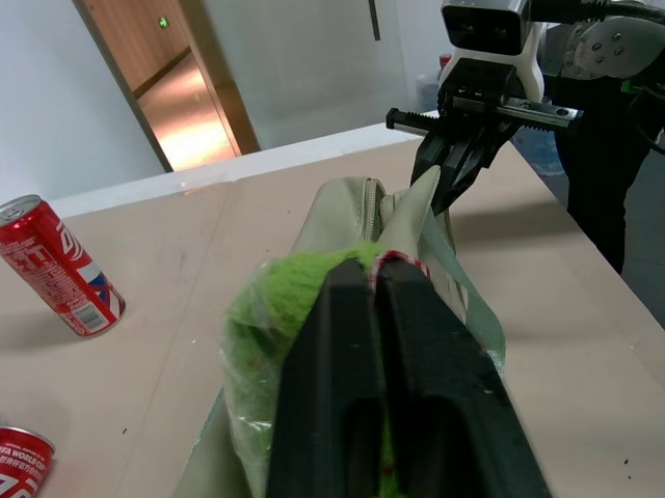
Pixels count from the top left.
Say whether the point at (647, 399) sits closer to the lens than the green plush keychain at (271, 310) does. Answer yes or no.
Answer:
No
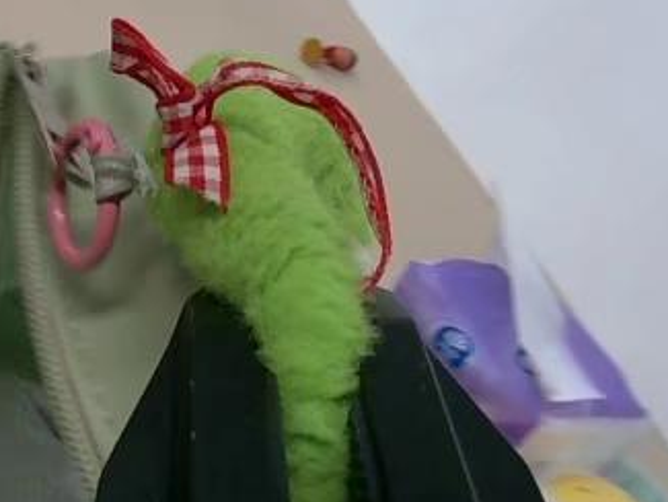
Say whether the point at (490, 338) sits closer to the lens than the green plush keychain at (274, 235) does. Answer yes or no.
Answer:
No
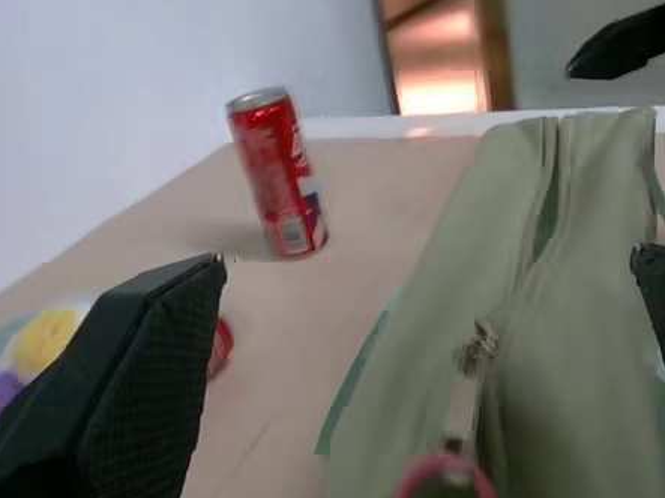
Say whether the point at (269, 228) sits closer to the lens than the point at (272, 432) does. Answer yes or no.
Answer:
No
